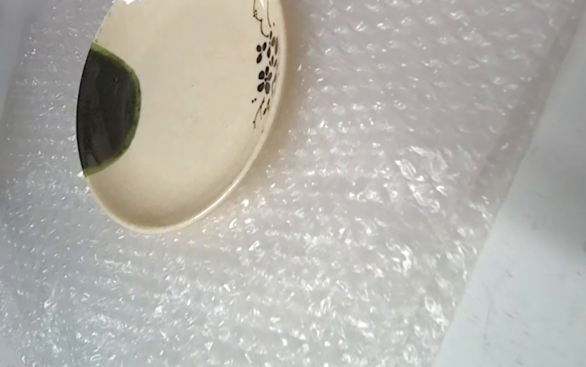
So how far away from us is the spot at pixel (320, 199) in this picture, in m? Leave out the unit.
0.221
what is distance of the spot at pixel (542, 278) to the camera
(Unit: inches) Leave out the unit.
6.9
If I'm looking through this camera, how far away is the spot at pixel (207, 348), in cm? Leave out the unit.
24.5
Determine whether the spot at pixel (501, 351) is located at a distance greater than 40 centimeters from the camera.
No
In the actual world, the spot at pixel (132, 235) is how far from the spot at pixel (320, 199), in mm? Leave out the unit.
128
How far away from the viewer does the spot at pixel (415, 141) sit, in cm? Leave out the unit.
19.8
